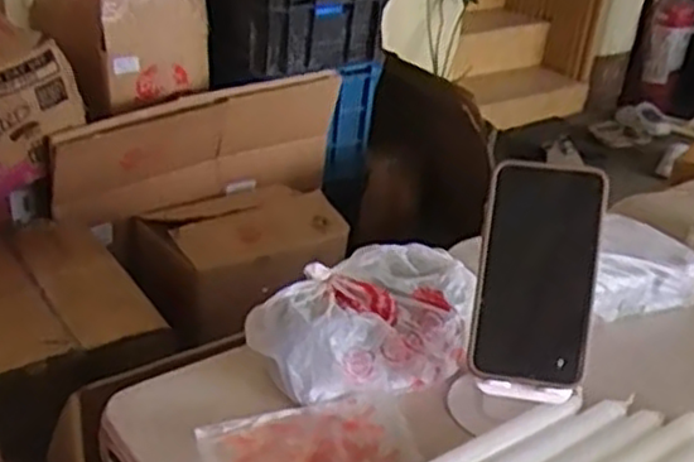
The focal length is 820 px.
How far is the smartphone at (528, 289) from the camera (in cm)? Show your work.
Edge pixels: (554, 165), (525, 387)
Physical span across the line of sight ~ 16.0 cm
Apparent span = sqrt((554 - 525)**2 + (387 - 165)**2) = 224 px
Distance = focal length * physical span / apparent span = 820 * 16.0 / 224 = 58.6 cm
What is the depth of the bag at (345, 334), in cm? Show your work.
Edge pixels: (244, 337), (472, 305)
Physical span across the line of sight ~ 18.8 cm
Apparent span = sqrt((472 - 244)**2 + (337 - 305)**2) = 230 px
Distance = focal length * physical span / apparent span = 820 * 18.8 / 230 = 67.0 cm
